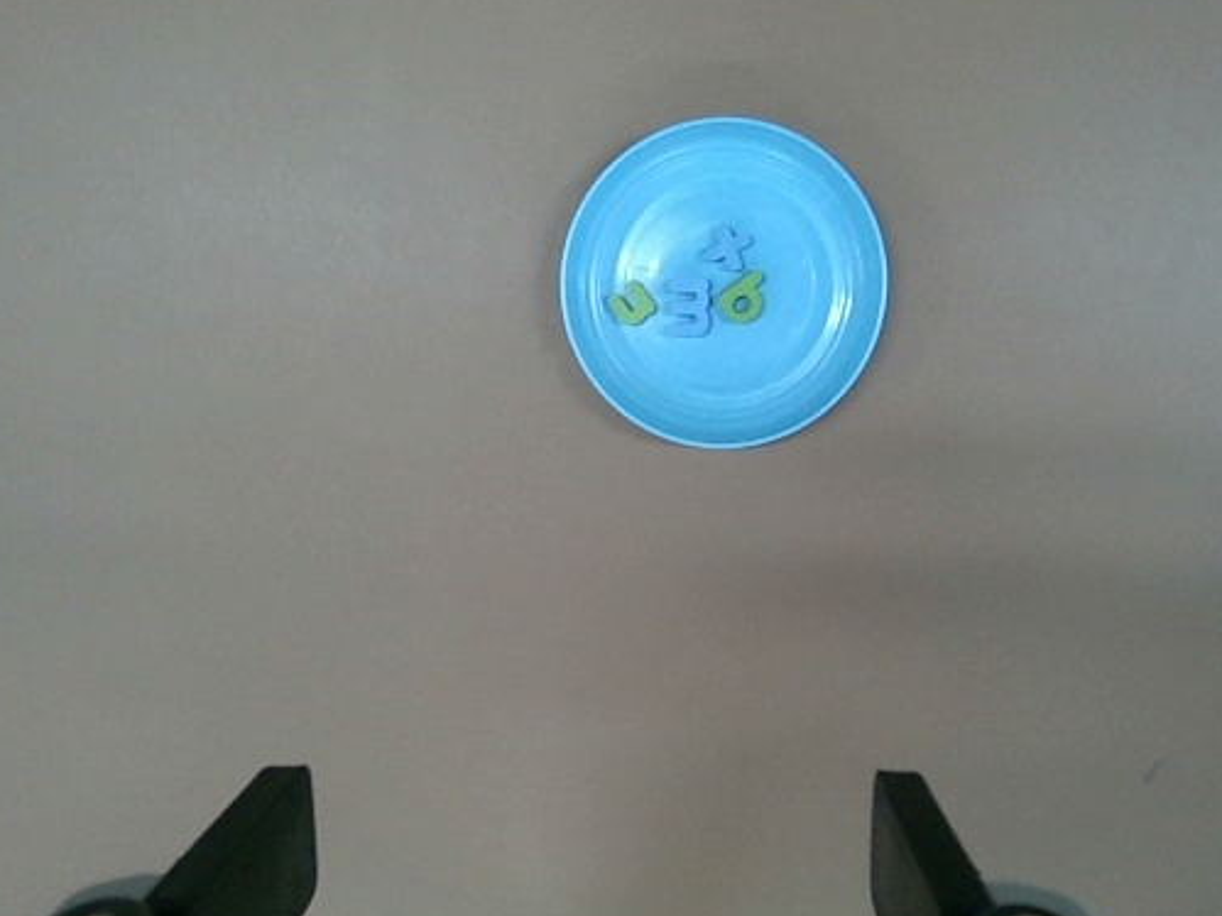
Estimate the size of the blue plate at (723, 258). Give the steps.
True size ≈ 19.9 cm
Opposite edges: (723, 118), (723, 446)
Apparent size = 446 - 118 = 328 px
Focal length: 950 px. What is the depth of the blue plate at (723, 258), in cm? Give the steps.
Distance from the camera = focal length * true size / apparent size = 950 * 19.9 / 328 = 57.6 cm
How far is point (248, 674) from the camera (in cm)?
65.5
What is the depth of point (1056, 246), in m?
0.598
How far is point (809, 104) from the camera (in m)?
0.586
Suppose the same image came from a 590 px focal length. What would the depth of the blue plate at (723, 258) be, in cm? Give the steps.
Distance from the camera = focal length * true size / apparent size = 590 * 19.9 / 328 = 35.8 cm
